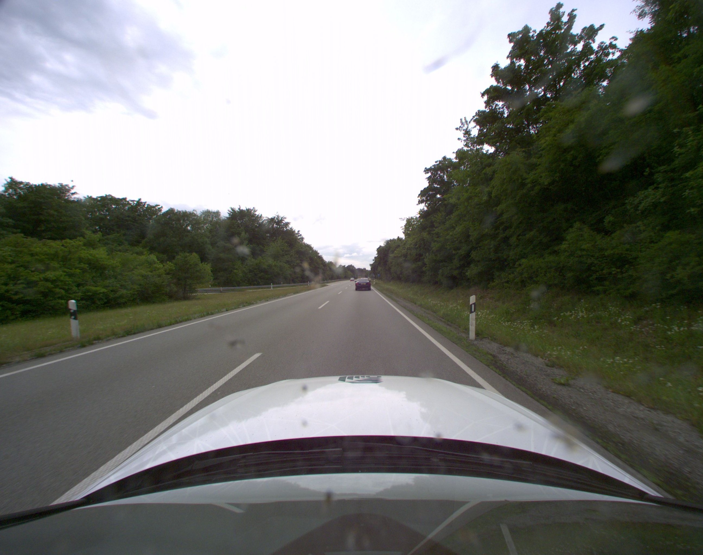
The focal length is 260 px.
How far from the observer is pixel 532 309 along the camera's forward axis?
8.39 m

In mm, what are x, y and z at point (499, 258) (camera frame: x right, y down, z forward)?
(7253, -872, 13331)

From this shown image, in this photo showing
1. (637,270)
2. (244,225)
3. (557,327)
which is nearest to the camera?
(637,270)

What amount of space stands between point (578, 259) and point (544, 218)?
3.43 m

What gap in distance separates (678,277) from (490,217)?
28.6ft

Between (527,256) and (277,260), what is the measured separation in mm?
59242

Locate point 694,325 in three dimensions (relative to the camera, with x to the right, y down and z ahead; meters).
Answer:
(6.62, 0.96, 5.16)

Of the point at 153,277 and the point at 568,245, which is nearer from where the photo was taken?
the point at 568,245

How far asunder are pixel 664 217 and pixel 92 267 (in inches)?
1159

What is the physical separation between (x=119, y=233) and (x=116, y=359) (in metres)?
61.5

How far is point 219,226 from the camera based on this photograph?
6448cm

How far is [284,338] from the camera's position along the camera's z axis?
6.70 m

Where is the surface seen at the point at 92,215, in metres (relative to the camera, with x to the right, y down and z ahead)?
(-50.17, -11.43, 49.95)

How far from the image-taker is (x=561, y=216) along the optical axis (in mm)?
9790

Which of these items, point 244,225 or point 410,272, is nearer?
point 410,272

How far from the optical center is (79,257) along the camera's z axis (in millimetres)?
17793

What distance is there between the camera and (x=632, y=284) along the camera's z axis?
718 centimetres

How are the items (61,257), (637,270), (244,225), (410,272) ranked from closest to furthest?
(637,270), (61,257), (410,272), (244,225)

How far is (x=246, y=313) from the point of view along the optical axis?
470 inches

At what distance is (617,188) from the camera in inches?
347

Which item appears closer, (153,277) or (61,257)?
(61,257)

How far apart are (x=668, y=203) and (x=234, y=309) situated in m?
16.3

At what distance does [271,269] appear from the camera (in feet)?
191
